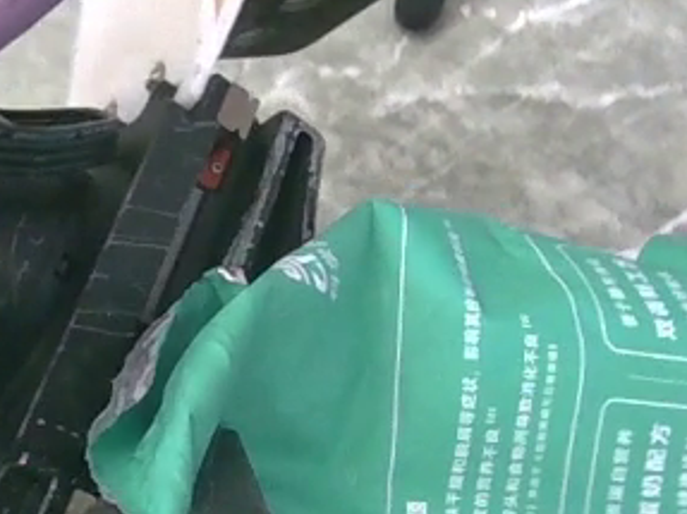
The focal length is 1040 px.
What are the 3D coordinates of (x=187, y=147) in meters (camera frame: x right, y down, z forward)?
(-0.028, -0.020, 0.185)

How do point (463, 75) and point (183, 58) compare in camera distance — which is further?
point (463, 75)

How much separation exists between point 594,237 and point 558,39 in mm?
87

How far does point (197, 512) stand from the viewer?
104 millimetres

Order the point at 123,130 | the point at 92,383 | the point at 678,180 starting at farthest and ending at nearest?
1. the point at 678,180
2. the point at 123,130
3. the point at 92,383

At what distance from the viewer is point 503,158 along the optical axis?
0.449 meters

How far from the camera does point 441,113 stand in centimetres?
45.0

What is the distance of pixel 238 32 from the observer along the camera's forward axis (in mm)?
225

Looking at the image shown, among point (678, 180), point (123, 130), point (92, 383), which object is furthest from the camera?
point (678, 180)

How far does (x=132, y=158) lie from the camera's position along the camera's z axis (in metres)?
0.186

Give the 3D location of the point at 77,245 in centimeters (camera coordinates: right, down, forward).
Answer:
(-4.7, -0.2, 17.8)

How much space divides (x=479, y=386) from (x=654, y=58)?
33.0 cm

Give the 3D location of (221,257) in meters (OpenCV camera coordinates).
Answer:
(-0.023, 0.000, 0.193)

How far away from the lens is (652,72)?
1.507 ft

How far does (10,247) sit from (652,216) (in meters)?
0.333

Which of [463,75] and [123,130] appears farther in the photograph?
[463,75]

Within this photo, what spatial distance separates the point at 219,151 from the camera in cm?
19.5

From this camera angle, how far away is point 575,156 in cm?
45.1

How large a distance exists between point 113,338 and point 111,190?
0.029 m

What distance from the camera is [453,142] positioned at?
44.9cm

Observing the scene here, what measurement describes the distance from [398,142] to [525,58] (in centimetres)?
6.5

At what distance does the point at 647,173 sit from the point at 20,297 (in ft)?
1.103

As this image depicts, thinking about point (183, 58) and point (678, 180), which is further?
point (678, 180)
